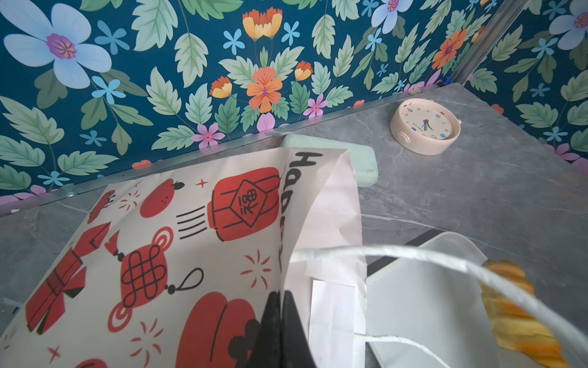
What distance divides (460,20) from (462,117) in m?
0.199

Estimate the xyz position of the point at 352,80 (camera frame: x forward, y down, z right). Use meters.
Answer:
(0.455, -0.221, 0.154)

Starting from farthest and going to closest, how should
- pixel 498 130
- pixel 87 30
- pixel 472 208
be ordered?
pixel 498 130 > pixel 472 208 > pixel 87 30

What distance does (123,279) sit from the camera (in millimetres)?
160

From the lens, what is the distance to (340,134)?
437 millimetres

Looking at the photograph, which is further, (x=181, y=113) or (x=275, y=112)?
(x=275, y=112)

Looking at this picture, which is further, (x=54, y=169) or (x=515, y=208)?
(x=515, y=208)

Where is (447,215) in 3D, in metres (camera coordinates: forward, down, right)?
(0.351, 0.045, 0.284)

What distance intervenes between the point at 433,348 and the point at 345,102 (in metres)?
0.450

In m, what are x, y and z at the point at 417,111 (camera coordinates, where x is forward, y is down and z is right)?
(0.445, -0.153, 0.295)

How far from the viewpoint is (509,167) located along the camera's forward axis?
0.417 m

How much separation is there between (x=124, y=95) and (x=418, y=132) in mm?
517

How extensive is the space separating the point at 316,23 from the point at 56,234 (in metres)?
0.499

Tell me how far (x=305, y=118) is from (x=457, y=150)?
33.2 centimetres

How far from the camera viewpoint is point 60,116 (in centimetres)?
28.2

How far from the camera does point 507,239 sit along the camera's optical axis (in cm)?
33.4

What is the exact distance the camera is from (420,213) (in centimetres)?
35.0

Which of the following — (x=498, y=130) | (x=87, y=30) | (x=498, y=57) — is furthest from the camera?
(x=498, y=57)

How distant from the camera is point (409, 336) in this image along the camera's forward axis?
0.830 feet

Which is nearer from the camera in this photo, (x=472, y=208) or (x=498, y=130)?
(x=472, y=208)

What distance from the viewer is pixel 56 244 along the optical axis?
292 mm

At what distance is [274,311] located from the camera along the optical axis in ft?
0.248

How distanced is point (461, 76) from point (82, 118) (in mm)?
879
